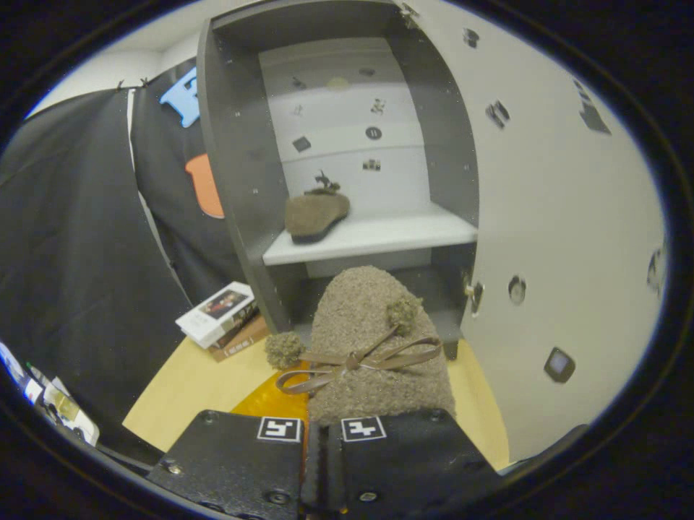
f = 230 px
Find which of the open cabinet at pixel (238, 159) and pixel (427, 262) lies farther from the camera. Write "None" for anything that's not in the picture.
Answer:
pixel (427, 262)
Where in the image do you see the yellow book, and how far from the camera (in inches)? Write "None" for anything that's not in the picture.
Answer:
None
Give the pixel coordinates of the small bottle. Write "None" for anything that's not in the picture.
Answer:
None
